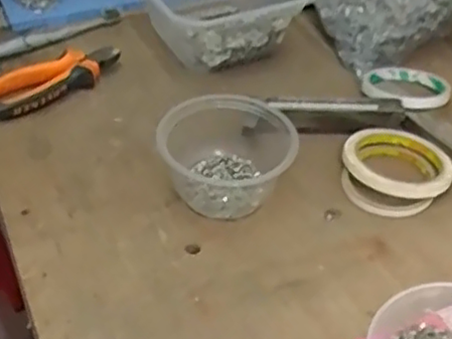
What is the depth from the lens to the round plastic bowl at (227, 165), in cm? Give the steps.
Edges: (155, 142), (299, 142)
Physical size across the view ~ 12.7 cm
Size in pixels = 299 - 155 = 144 px
Focal length ~ 670 px
Distance from the camera = focal length * physical size / size in pixels = 670 * 12.7 / 144 = 59.1 cm
